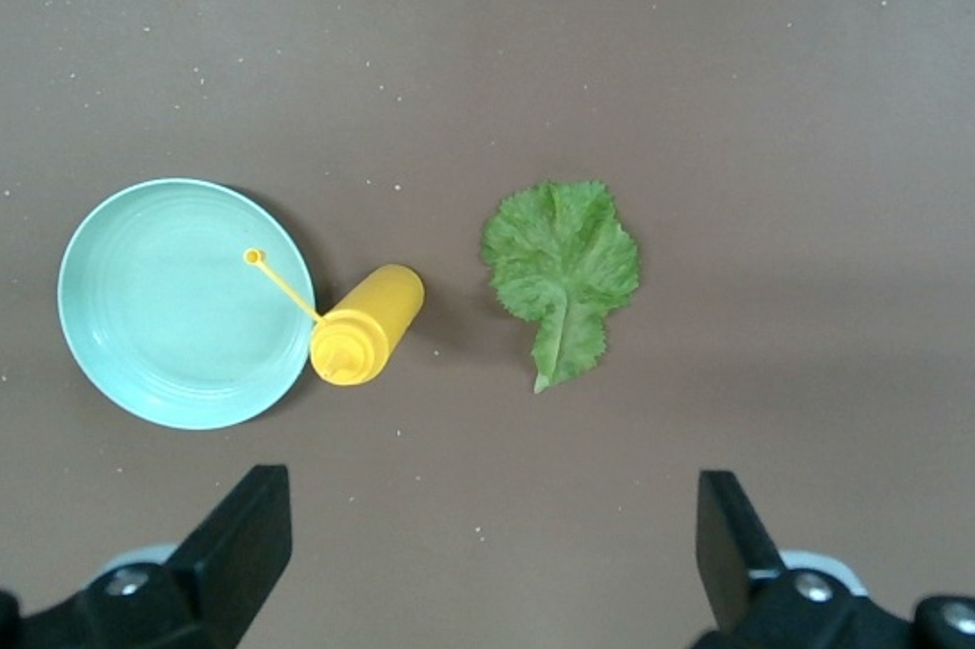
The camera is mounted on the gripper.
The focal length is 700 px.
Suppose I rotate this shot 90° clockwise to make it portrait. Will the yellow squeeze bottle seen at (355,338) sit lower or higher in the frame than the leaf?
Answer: higher
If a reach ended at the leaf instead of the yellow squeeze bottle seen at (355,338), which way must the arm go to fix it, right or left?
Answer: left
